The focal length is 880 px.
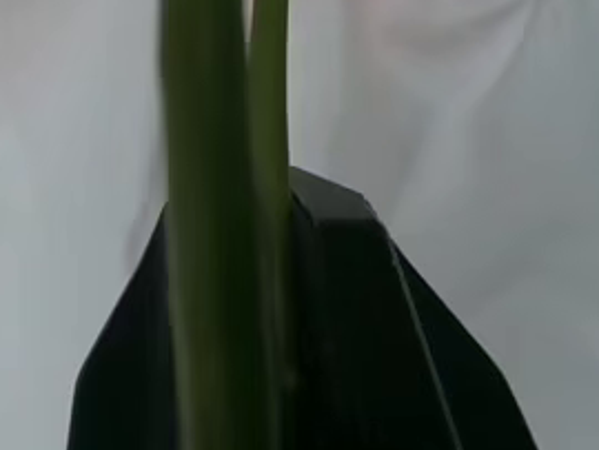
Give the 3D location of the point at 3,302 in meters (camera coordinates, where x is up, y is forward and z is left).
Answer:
(-0.018, 0.200, 0.069)

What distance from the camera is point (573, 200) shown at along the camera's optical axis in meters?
0.196

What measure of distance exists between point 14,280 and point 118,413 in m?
0.145

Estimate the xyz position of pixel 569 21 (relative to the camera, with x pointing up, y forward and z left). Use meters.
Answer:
(0.049, 0.219, -0.064)

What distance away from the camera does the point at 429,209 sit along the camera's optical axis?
0.200 metres

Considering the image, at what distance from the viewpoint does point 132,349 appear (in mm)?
71

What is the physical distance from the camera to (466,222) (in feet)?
0.650

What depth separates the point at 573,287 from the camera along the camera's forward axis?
0.624ft

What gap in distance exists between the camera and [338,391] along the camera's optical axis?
0.066 meters

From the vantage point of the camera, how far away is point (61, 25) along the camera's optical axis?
8.34 inches

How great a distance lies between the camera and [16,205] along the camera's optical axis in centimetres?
20.9

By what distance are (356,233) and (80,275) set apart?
0.137 metres

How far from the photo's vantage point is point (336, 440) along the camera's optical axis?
0.066m

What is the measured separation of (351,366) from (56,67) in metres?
0.166

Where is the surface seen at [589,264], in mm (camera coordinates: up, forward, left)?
(-8, 192, -58)
